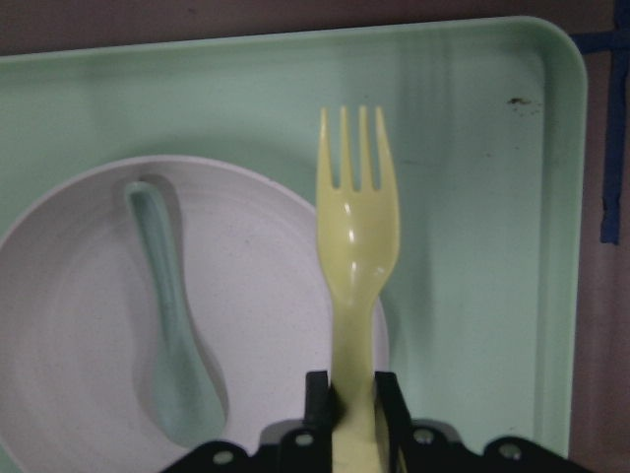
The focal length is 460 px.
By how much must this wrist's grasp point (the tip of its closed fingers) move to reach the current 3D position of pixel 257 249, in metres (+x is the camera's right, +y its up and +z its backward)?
(-0.042, 0.052, -0.073)

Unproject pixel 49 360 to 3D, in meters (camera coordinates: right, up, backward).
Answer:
(-0.138, -0.063, -0.236)

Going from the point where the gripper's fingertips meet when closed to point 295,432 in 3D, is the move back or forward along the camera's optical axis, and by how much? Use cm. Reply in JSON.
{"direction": "back", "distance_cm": 4.5}

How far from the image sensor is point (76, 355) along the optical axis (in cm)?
23.9

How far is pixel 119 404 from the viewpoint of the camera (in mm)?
246

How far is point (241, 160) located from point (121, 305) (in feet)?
0.319

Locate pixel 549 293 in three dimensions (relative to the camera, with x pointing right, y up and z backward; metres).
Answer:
(0.127, -0.030, -0.248)

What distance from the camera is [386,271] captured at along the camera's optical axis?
163mm

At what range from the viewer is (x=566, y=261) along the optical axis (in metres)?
0.243

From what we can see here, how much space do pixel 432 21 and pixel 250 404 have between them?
0.219 metres

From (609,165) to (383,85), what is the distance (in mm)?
127

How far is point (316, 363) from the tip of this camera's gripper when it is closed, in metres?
0.089

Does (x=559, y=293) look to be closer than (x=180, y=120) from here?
No

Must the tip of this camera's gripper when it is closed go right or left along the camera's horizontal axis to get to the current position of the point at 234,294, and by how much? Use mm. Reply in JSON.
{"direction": "left", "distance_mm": 54}

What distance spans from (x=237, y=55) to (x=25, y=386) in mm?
199

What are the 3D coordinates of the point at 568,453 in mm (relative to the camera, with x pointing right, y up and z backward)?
(150, -129, -271)

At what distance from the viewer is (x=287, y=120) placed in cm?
22.5

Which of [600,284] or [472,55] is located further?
[600,284]

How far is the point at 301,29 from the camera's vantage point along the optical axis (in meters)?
0.219

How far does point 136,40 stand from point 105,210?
0.082 metres

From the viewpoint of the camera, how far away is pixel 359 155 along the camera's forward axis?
17.9 cm

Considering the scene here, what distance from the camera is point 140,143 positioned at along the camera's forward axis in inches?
8.78

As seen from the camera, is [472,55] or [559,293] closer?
[472,55]

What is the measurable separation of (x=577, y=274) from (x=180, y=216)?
0.206 m

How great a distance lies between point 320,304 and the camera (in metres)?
0.241
